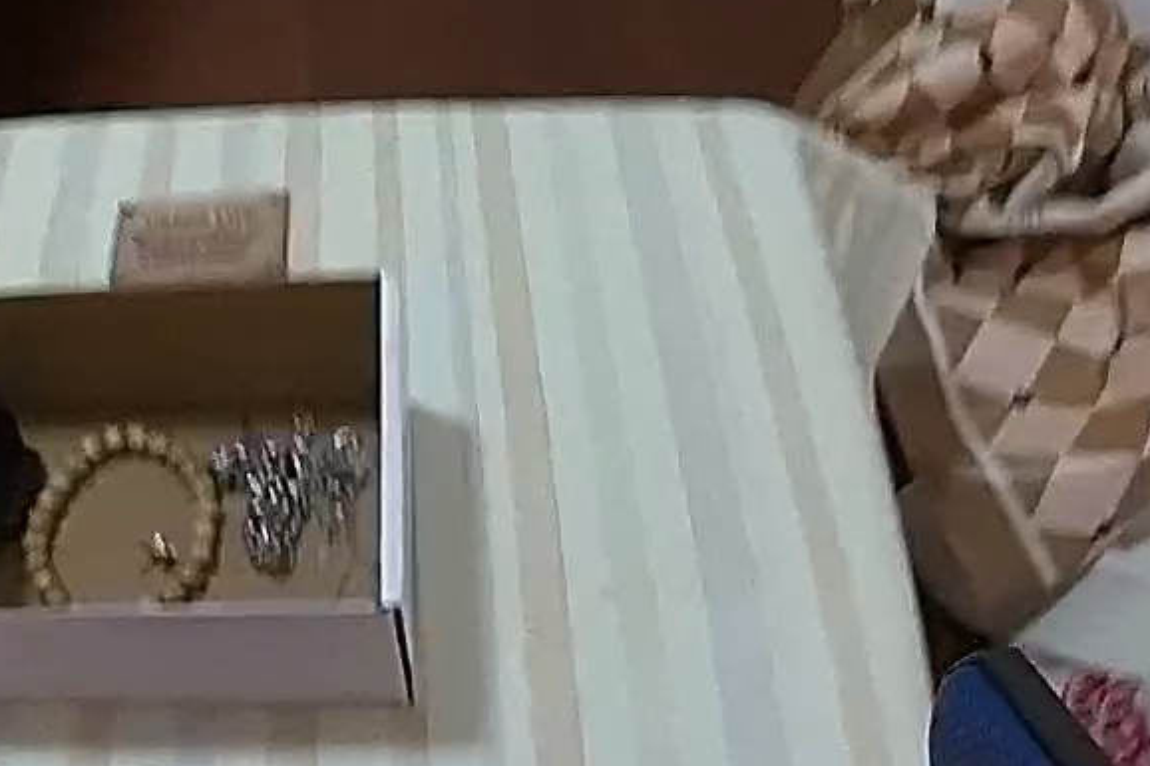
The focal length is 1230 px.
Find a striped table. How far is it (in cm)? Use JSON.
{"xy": [635, 349], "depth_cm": 45.8}
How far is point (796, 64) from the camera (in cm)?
126.5
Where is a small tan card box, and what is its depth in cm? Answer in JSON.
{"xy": [203, 235], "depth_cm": 50.7}
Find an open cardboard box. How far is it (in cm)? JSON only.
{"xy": [118, 655], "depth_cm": 34.2}
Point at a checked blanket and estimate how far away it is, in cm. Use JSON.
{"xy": [1071, 229], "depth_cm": 76.8}
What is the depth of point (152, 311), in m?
0.403
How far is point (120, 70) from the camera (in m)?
1.308
